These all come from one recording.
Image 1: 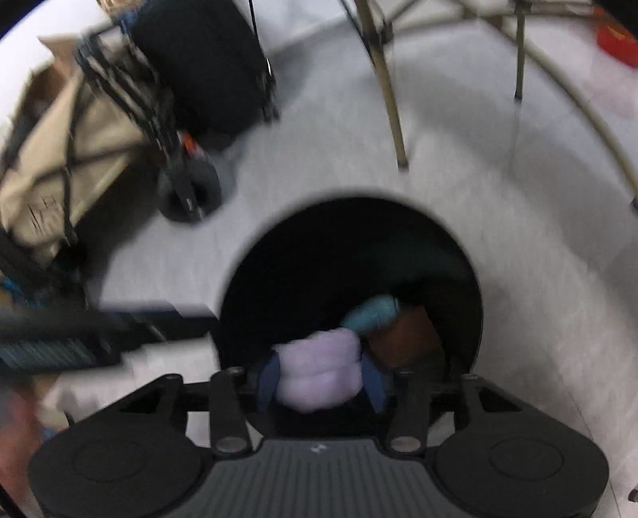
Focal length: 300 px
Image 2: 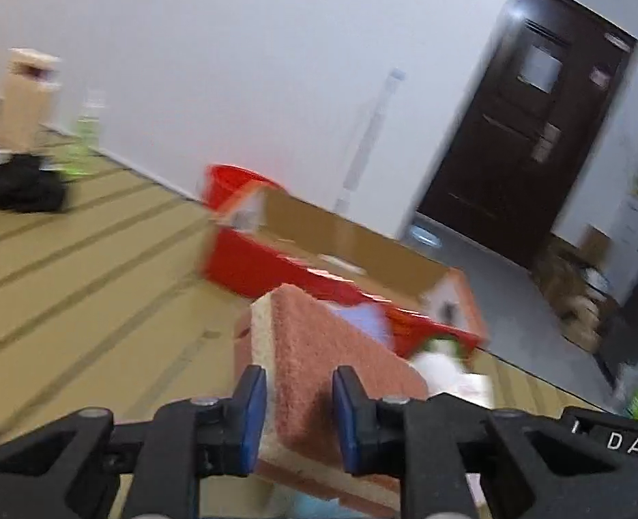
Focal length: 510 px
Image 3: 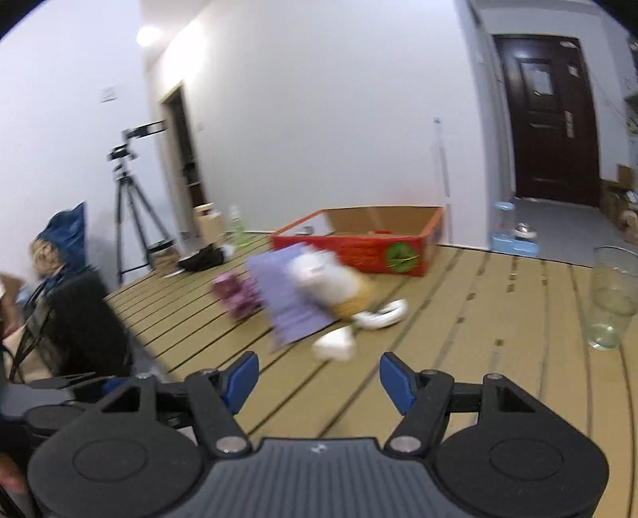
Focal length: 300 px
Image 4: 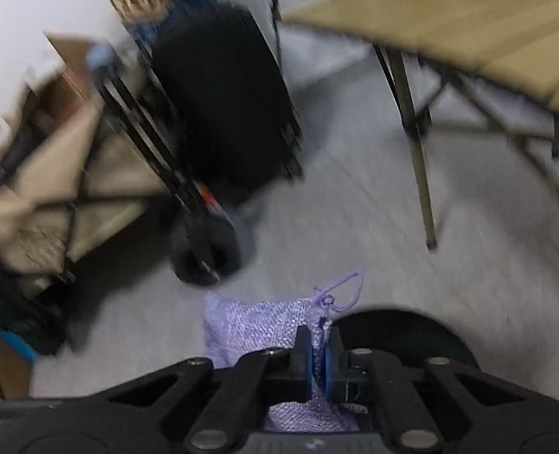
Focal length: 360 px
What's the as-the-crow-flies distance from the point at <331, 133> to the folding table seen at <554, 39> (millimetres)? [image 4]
Approximately 957 millimeters.

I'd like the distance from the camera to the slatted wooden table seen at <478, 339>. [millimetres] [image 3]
It's 309 millimeters away.

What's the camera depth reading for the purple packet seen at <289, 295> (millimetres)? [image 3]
The camera is 398 millimeters from the purple packet seen at <289, 295>.

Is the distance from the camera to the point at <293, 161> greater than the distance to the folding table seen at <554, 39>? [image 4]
yep

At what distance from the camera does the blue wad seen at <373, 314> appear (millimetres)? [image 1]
The depth is 407 millimeters.

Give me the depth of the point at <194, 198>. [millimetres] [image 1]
648 millimeters, roughly.

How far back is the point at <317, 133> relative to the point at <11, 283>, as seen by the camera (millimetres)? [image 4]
About 406 millimeters.

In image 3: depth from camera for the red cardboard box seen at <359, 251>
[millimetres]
Depth: 511 millimeters.

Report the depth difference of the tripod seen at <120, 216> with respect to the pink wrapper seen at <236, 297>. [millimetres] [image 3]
630 millimeters more distance.

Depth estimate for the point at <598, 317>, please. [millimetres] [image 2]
The camera is 2769 millimeters from the point at <598, 317>.

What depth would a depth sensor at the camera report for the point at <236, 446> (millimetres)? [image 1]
I'd say 57 millimeters.

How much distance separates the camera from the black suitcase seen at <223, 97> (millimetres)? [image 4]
Roughly 816 millimeters from the viewpoint.

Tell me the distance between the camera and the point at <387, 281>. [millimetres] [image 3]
Approximately 483 millimeters.

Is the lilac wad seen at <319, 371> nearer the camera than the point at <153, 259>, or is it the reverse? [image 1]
The closer one is the lilac wad seen at <319, 371>.

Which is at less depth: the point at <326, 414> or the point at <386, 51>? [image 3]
The point at <326, 414> is nearer.

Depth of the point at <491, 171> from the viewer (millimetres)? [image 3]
About 1421 millimeters.

